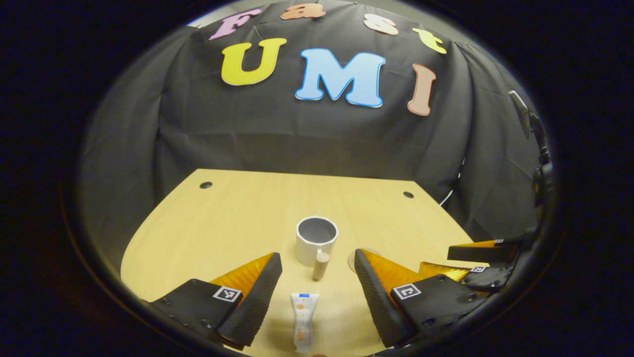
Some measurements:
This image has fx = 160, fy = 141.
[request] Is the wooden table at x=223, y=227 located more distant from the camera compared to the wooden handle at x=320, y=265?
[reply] Yes
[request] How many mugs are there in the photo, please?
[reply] There is one mug.
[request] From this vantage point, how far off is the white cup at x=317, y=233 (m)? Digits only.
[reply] 0.324
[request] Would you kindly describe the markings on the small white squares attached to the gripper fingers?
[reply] They have black-and-white square patterns, like printed tracking markers.
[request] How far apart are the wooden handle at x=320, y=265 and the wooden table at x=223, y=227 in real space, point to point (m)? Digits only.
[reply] 0.292
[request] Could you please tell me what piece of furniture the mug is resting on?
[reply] On the table.
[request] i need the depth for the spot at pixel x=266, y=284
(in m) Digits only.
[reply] 0.092
